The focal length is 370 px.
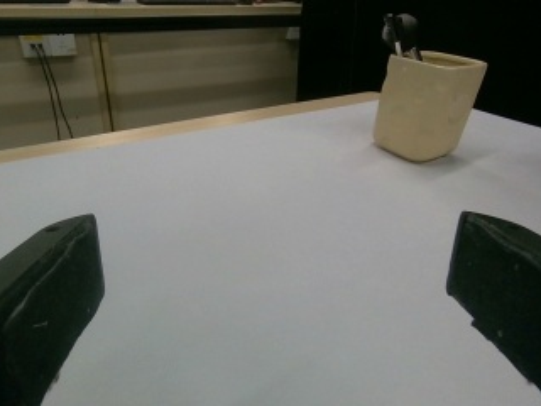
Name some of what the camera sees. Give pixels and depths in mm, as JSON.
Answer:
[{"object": "cup", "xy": [430, 105], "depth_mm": 403}]

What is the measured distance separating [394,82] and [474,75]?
7.8 centimetres

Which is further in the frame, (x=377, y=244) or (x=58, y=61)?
(x=58, y=61)

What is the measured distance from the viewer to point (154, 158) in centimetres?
40.2

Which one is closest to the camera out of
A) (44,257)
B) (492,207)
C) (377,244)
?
(44,257)

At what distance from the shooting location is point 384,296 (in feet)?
0.824

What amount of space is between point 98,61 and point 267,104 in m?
0.857

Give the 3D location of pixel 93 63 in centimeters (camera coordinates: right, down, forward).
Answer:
(-66.4, -52.4, 132.0)

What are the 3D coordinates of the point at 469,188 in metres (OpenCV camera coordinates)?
(0.204, -0.015, 0.397)

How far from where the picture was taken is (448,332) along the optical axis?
9.09 inches

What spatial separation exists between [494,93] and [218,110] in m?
1.127

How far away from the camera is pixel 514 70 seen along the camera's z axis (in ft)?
3.208

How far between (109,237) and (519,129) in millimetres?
592

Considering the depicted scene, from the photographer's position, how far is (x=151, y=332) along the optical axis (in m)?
0.207

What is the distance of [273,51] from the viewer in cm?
179.5

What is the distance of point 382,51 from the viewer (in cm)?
134.4

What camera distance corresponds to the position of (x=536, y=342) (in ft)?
0.240

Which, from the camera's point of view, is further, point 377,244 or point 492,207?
point 492,207
